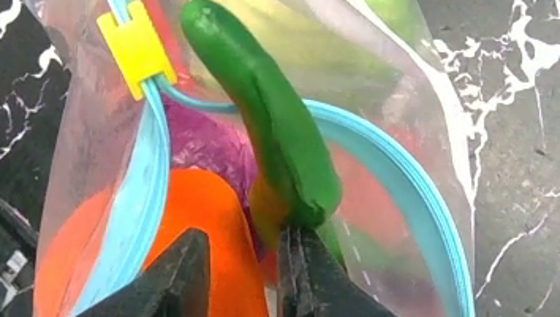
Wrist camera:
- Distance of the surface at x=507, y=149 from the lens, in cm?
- 33.9 centimeters
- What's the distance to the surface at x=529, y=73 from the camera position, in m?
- 0.339 meters
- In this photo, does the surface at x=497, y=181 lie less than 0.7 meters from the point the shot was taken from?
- yes
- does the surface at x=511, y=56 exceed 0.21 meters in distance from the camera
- yes
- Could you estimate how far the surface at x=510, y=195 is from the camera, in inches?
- 13.3 inches
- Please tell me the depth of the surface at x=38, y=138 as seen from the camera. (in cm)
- 37.1 centimeters
